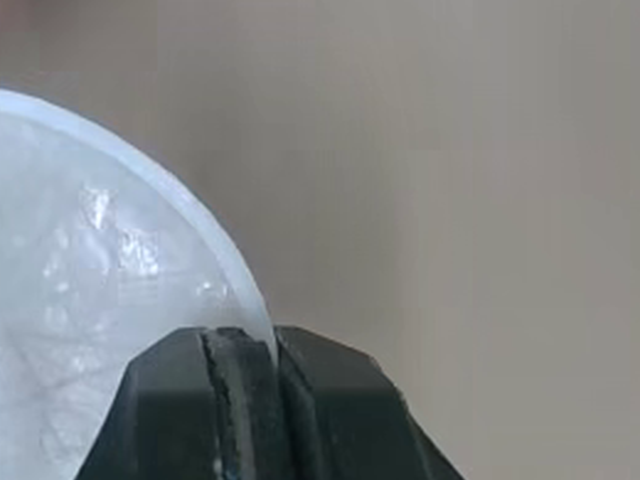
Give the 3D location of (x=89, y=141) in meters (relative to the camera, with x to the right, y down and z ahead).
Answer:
(-0.025, -0.011, 0.103)

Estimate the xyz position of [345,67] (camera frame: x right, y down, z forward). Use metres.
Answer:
(0.006, -0.045, 0.261)

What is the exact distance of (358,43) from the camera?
265 mm

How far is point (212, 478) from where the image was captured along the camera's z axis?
6.6 cm

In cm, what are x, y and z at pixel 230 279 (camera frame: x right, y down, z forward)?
(-1.0, 0.4, 10.5)

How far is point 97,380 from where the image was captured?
10.6cm

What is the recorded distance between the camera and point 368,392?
77 mm

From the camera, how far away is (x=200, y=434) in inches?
2.73

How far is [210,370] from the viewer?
81mm

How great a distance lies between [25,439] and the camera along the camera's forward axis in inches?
4.14

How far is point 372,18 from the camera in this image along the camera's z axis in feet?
0.88

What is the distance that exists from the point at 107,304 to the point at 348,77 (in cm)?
16.6

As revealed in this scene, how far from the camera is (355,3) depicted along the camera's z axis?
0.882 feet
